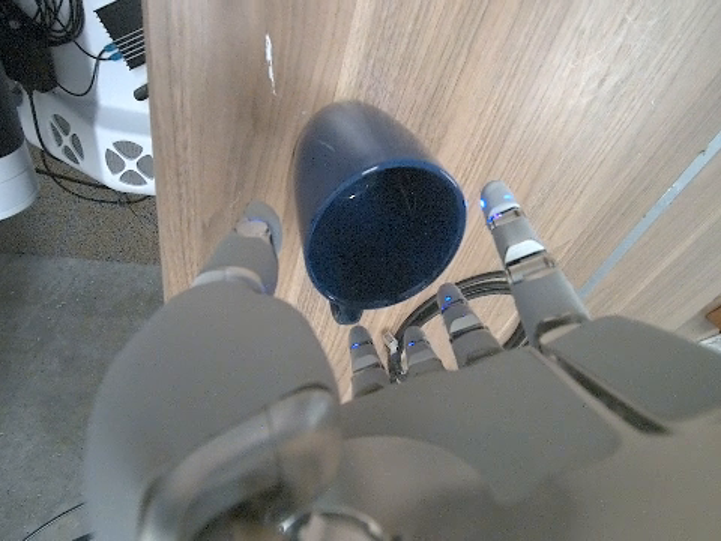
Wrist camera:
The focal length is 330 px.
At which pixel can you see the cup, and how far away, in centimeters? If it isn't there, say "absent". (379, 211), 24.1 cm
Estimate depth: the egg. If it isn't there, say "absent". absent
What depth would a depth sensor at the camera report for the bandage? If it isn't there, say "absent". absent
